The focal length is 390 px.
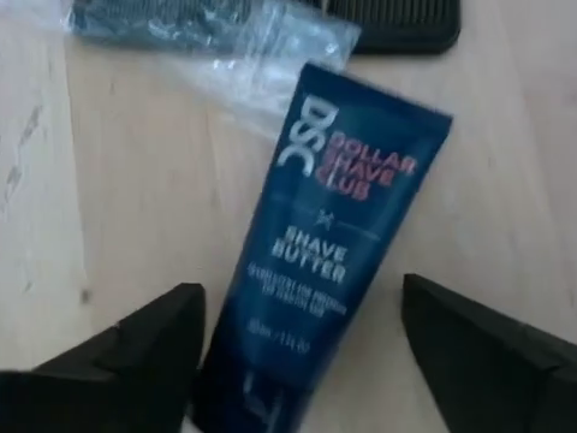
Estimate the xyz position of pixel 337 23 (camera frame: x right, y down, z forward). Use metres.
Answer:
(0.015, -0.060, 0.122)

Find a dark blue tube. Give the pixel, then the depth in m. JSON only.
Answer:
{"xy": [322, 254], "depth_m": 0.089}

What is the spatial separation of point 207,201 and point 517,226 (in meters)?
0.092

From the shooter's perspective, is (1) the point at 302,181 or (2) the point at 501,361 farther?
(1) the point at 302,181

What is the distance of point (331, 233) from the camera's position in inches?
3.50

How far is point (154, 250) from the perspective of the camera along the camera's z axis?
4.80 inches

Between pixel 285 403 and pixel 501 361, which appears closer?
pixel 501 361

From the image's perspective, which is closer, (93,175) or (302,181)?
(302,181)

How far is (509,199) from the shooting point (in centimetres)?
11.5

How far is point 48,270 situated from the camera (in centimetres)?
12.4

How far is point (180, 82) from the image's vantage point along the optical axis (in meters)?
0.129

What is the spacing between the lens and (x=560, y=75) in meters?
0.119

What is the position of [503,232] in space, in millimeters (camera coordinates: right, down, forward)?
(61, 5, 114)

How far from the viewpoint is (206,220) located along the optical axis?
12.2 cm

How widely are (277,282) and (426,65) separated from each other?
0.083 m

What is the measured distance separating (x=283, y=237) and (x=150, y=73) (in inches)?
3.17

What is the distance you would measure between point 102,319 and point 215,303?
3.8 cm

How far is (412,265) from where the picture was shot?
11.5 cm
